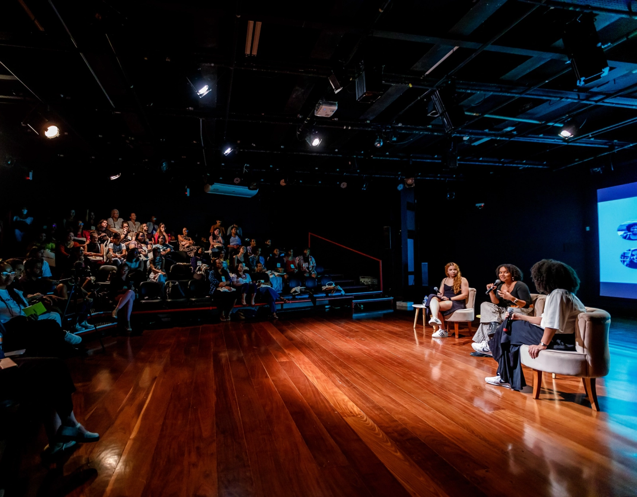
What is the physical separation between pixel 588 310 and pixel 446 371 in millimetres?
1463

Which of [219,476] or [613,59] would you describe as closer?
[219,476]

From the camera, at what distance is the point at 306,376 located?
3410 millimetres

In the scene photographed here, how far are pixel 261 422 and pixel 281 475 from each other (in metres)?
0.67

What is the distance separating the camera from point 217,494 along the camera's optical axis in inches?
63.9

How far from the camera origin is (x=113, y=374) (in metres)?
3.52

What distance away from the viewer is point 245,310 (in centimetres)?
707

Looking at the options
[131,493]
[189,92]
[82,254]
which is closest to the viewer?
[131,493]

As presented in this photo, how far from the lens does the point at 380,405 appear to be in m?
2.69

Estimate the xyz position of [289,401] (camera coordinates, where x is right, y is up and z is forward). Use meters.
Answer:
(-0.26, -1.34, 2.78)

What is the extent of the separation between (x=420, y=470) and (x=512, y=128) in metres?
6.98

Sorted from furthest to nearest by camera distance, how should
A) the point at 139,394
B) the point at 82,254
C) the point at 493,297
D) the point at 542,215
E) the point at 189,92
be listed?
the point at 542,215, the point at 82,254, the point at 189,92, the point at 493,297, the point at 139,394

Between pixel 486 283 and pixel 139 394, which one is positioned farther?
pixel 486 283

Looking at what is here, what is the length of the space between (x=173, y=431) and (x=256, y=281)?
5.68m

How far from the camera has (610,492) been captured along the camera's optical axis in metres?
1.62

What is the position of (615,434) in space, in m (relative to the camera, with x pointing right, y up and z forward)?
(2.04, -1.28, 2.18)

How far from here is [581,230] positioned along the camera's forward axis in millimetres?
8016

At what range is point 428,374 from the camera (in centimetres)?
346

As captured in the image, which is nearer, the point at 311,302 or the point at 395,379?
the point at 395,379

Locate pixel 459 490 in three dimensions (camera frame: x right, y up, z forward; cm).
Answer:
(73, -126, 165)

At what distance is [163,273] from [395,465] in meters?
6.54

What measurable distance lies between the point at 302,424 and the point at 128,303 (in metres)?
4.80

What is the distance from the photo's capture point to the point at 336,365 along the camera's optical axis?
12.5 ft
